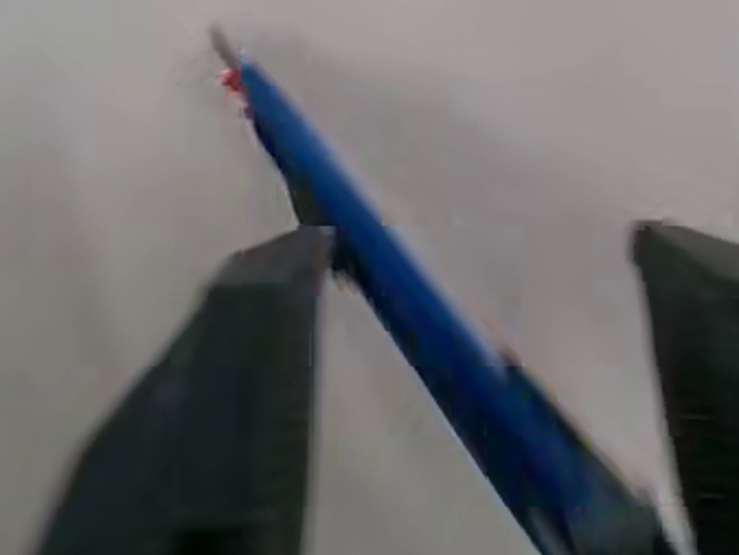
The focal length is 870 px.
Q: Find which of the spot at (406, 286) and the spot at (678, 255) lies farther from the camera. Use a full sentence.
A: Given the spot at (406, 286) and the spot at (678, 255), the farther one from the lens is the spot at (406, 286).
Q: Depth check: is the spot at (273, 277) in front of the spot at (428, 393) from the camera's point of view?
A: yes
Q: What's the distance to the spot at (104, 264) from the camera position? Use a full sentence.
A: From where the picture was taken, the spot at (104, 264) is about 17.4cm away.
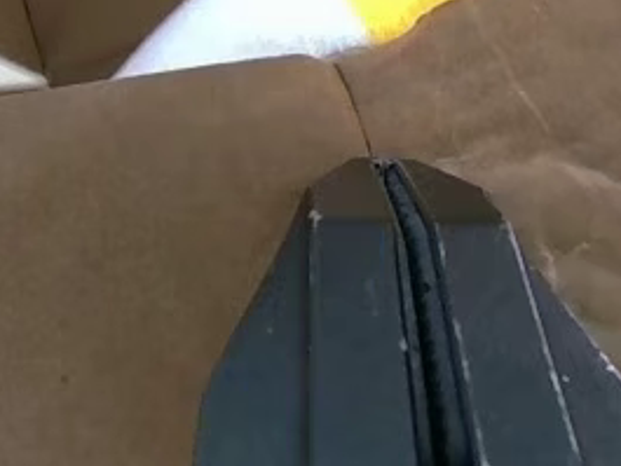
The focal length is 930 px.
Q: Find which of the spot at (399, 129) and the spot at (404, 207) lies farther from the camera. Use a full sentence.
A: Given the spot at (399, 129) and the spot at (404, 207), the farther one from the lens is the spot at (399, 129).
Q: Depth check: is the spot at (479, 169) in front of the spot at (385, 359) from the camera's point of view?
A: no
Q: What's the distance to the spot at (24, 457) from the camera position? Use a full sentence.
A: From where the picture was taken, the spot at (24, 457) is about 9.3cm away.
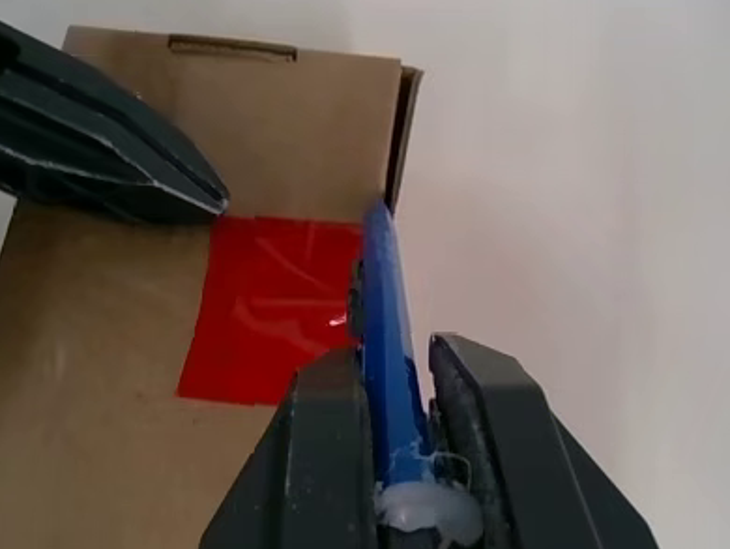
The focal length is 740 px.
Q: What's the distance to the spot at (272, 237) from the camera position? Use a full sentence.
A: From where the picture was taken, the spot at (272, 237) is about 16.9cm away.
